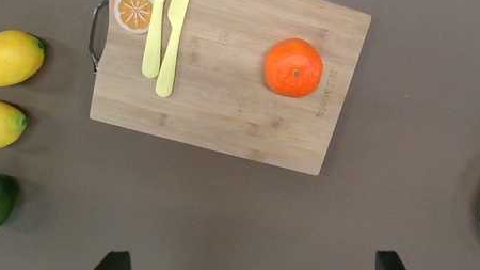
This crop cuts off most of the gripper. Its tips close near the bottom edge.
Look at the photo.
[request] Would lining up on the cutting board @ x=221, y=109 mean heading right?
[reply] No.
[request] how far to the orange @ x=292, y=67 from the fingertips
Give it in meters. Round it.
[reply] 0.35
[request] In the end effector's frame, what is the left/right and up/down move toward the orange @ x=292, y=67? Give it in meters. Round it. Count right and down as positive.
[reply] [0.02, -0.08]
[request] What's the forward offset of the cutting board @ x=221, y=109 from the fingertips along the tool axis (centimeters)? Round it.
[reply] 41
